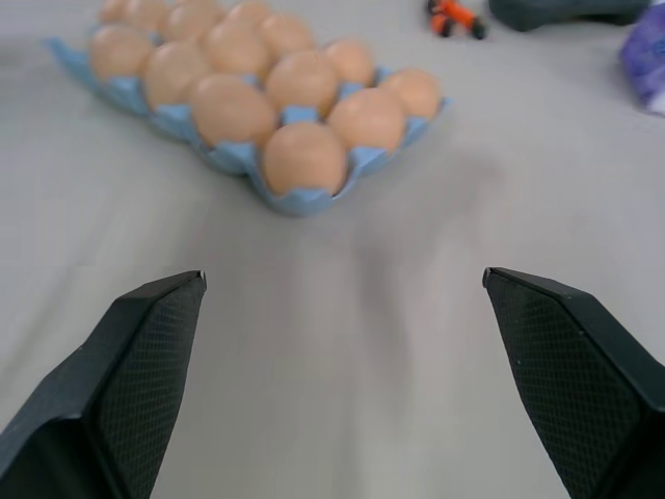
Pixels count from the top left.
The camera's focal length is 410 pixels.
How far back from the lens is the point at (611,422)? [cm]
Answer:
6.1 centimeters
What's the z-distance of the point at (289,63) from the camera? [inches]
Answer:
9.9 inches
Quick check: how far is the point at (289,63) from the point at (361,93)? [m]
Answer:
0.050 meters
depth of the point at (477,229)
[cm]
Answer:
22.3 centimeters
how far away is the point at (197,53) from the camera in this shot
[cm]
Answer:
24.6 centimeters
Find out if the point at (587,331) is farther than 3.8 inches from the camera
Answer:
nope
